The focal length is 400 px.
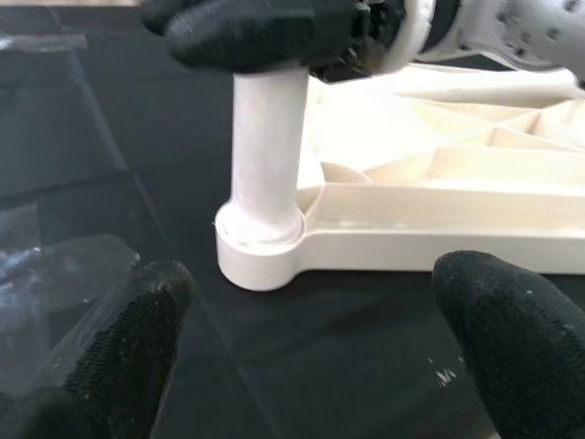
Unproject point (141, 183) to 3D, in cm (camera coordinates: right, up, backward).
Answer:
(-12.5, 2.9, -32.9)

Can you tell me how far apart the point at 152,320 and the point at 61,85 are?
1.511 ft

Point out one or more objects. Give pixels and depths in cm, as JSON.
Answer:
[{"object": "socket", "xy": [259, 252], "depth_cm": 23.8}]

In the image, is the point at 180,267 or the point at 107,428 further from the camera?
the point at 180,267

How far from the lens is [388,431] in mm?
205

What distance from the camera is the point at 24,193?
0.299 m

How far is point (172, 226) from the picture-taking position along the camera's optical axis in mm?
297

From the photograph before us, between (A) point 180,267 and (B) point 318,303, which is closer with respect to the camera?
(A) point 180,267

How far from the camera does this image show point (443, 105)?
0.416 meters

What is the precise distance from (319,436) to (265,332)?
0.210ft

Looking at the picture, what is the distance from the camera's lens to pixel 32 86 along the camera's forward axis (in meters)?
0.428

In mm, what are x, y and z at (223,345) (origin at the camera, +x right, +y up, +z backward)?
(-40, -72, -228)

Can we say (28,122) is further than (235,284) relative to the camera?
Yes

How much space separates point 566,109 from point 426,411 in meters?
0.380

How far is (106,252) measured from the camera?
26.8 cm

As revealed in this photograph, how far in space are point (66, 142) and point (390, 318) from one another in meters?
0.315

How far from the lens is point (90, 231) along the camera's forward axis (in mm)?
281

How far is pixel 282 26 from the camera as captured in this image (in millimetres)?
139
